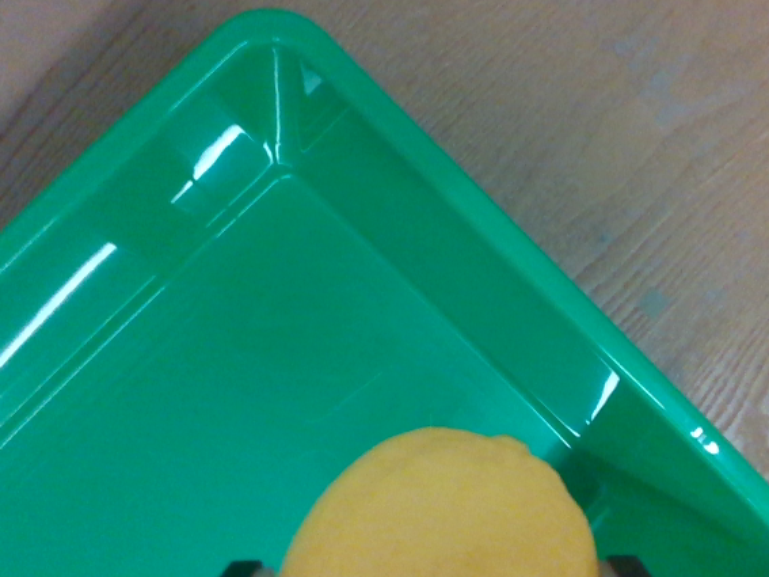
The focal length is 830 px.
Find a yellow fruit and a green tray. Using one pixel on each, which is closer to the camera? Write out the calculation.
Yellow fruit: pixel (448, 519), depth ≈ 12.0 cm
Green tray: pixel (263, 285), depth ≈ 39.9 cm
Compare the depths: 12.0 < 39.9
Closer: yellow fruit
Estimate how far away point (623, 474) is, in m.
0.398
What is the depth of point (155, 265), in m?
0.375
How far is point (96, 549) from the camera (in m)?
0.388
